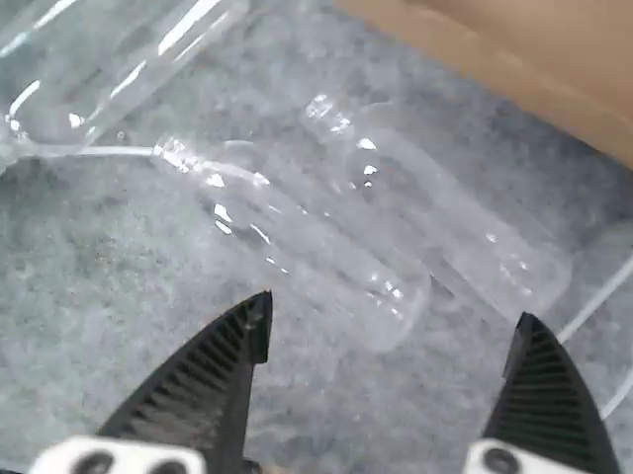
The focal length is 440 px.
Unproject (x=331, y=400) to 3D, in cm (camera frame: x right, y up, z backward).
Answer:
(0.3, -7.8, -21.4)

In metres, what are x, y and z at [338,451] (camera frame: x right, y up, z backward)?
(0.006, -0.106, -0.222)

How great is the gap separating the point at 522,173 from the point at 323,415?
143mm

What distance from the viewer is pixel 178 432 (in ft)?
0.273

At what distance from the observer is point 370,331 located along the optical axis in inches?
8.05

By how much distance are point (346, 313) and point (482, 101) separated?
0.348 feet

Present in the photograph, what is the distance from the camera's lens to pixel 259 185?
0.613 feet

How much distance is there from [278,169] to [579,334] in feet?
0.504

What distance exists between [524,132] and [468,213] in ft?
0.127

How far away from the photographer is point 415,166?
185 millimetres

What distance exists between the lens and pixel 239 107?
0.179 metres

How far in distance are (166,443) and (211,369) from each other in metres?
0.021

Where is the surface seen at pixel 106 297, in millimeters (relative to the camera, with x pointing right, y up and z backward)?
(-98, -27, -199)

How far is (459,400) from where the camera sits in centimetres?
21.4

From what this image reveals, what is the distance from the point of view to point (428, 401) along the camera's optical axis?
21.4cm

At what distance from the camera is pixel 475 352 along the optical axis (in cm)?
20.6

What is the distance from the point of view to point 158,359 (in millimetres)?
207

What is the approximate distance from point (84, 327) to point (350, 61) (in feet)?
0.538
